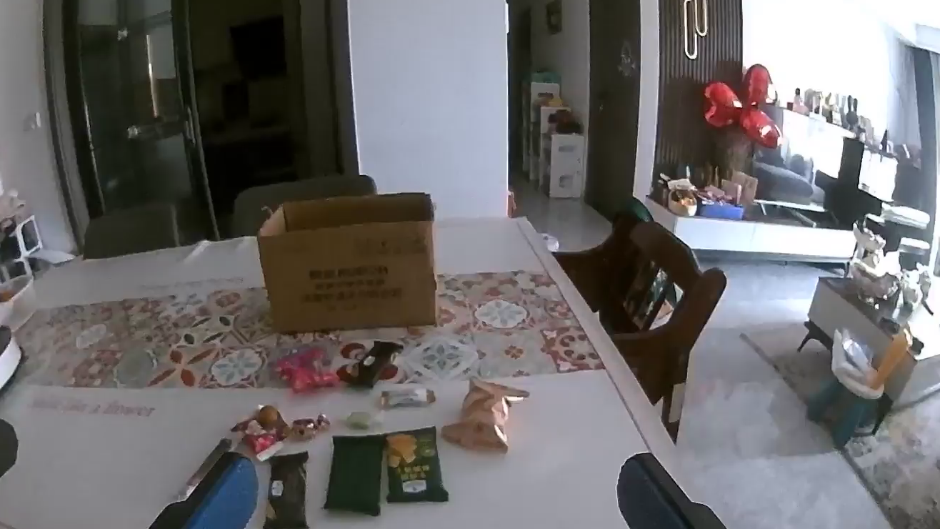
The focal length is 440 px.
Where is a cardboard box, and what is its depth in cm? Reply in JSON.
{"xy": [342, 262], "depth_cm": 54.1}
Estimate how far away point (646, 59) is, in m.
2.163
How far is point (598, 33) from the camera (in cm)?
283.5
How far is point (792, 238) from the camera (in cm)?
220.2
